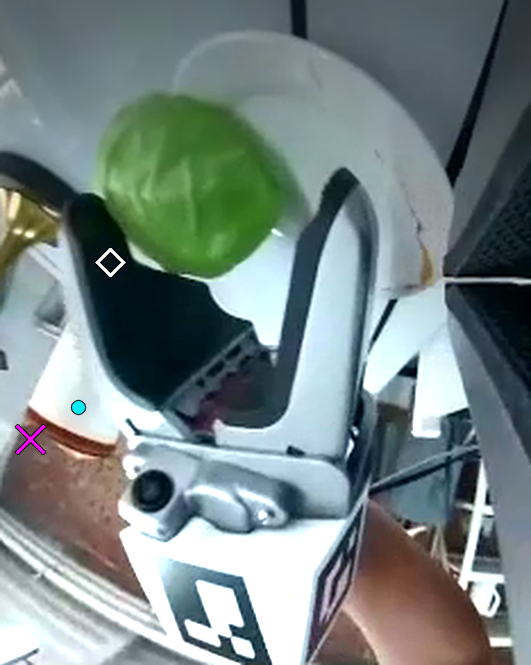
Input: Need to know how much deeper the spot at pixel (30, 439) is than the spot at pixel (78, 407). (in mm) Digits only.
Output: 2705
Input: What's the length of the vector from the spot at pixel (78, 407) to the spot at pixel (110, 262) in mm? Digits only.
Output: 317
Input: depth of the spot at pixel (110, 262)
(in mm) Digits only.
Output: 138
